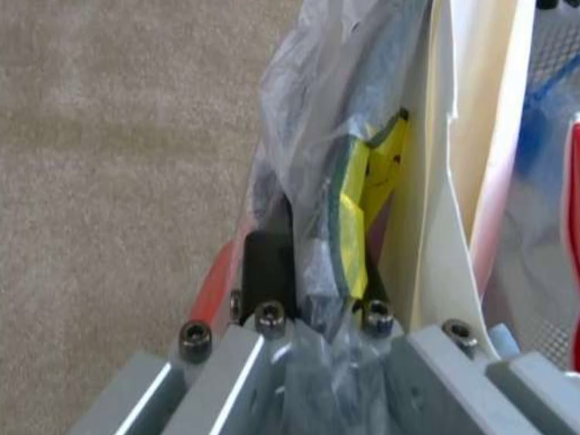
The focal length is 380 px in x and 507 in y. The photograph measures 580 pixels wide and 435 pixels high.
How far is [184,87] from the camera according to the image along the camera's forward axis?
22.02 inches

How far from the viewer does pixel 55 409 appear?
33.8cm

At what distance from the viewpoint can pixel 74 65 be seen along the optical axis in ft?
1.666

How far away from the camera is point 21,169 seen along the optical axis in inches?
16.57

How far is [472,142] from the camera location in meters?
0.134

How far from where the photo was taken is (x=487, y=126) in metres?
0.133

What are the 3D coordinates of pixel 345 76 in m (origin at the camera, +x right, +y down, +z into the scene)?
(0.018, -0.035, 0.126)

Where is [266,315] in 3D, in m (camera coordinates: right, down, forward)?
(-0.006, 0.019, 0.098)

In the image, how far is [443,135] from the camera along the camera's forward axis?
123mm

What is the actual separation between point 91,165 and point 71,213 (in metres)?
0.056

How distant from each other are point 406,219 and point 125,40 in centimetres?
55.6

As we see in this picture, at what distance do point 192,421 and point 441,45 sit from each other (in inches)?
4.58

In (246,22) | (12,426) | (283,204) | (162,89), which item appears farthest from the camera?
(246,22)

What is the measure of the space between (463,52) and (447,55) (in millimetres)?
11

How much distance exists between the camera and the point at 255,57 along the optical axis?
2.101ft

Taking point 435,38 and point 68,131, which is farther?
point 68,131

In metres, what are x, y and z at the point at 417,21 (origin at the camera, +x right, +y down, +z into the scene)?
(0.042, -0.049, 0.129)

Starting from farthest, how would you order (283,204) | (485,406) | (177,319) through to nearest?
(177,319) > (283,204) > (485,406)

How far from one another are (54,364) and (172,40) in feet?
1.322

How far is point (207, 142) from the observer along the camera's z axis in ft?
1.742

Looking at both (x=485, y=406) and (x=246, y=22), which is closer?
(x=485, y=406)
